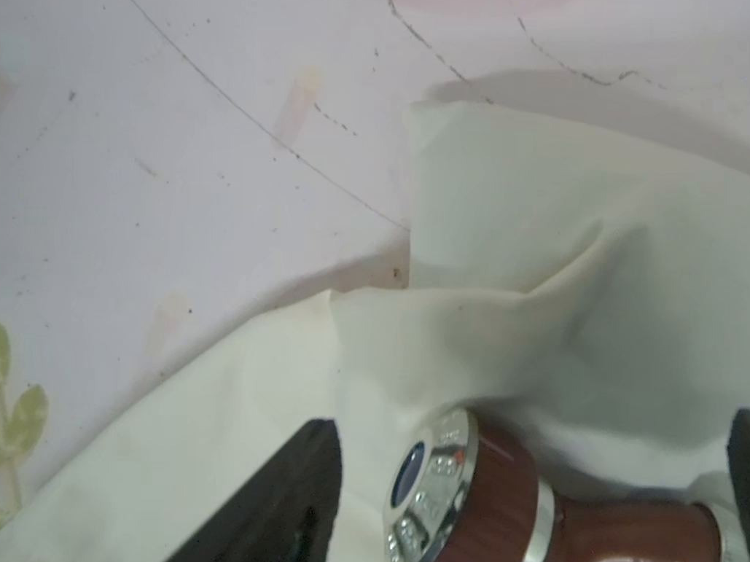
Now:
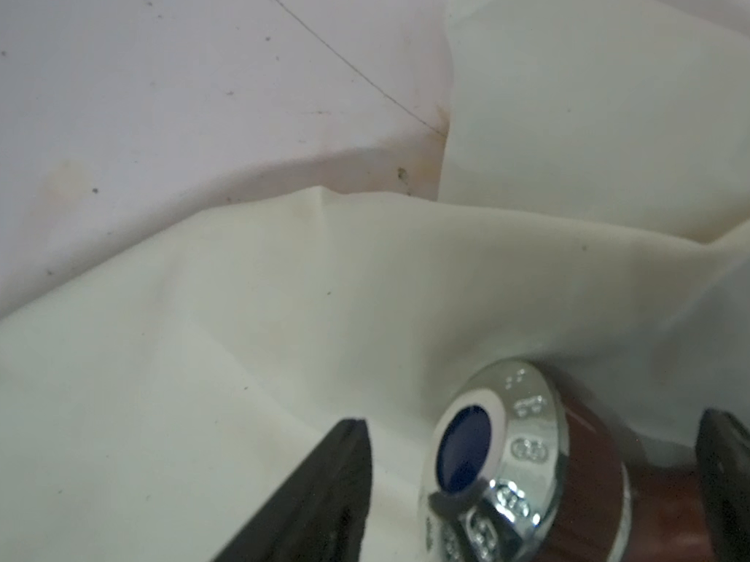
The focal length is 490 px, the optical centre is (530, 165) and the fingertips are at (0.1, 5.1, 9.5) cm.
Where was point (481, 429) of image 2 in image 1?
[420, 458]
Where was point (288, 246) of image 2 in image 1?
[309, 336]
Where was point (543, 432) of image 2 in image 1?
[455, 454]
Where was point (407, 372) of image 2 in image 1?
[388, 422]
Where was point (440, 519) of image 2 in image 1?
[386, 528]
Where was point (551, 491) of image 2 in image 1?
[455, 498]
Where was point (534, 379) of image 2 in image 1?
[460, 417]
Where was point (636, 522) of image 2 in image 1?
[555, 542]
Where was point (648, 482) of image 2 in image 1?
[571, 512]
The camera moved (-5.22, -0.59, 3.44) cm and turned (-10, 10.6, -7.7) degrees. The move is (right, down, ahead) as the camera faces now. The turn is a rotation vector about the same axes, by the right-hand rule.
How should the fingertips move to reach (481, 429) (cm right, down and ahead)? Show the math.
Match in image 1: (420, 458)
Lens distortion: small
Without the rotation = (420, 458) rotated by (10, -10.6, 7.7) degrees = (300, 344)
Disparity in x = 300 - 481 = -181 px
Pixels from centre = 300 - 530 = -230 px
Depth = (focal length * move right - pixels from centre * move ahead) / disparity = (490 * (-5.22) - (-230) * 3.44) / (-181) = (-2557.8 - (-791.2)) / (-181) = -1766.6 / (-181) = 9.8 cm
Right of the camera ≈ -1.0 cm
Down from the camera ≈ 4.9 cm
Offset = (right, down, depth) - fingertips = (-1.0, 4.9, 9.8) - (0.1, 5.1, 9.5) = (-1.1, -0.2, 0.3) cm
Would the fingertips close on that exact spot? yes
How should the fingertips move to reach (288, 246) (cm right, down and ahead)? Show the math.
Match in image 1: (309, 336)
Lens distortion: small
Without the rotation = (309, 336) rotated by (10, -10.6, 7.7) degrees = (183, 219)
Disparity in x = 183 - 288 = -105 px
Pixels from centre = 183 - 530 = -347 px
Depth = (focal length * move right - pixels from centre * move ahead) / disparity = (490 * (-5.22) - (-347) * 3.44) / (-105) = (-2557.8 - (-1193.68)) / (-105) = -1364.12 / (-105) = 13.0 cm
Right of the camera ≈ -6.4 cm
Down from the camera ≈ 2.0 cm
Offset = (right, down, depth) - fingertips = (-6.4, 2.0, 13.0) - (0.1, 5.1, 9.5) = (-6.5, -3.1, 3.5) cm
Would the fingertips close on that exact spot? no
